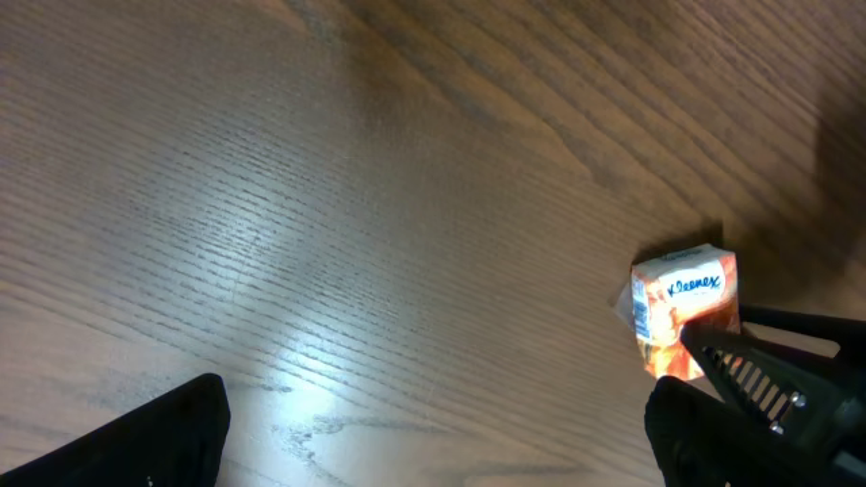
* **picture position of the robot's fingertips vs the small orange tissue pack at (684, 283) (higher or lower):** Lower
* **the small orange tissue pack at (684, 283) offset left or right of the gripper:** Right: 14 centimetres
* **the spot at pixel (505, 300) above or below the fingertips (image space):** Above
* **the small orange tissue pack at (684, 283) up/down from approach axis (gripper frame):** Down: 5 centimetres
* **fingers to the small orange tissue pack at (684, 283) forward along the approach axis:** 14 centimetres
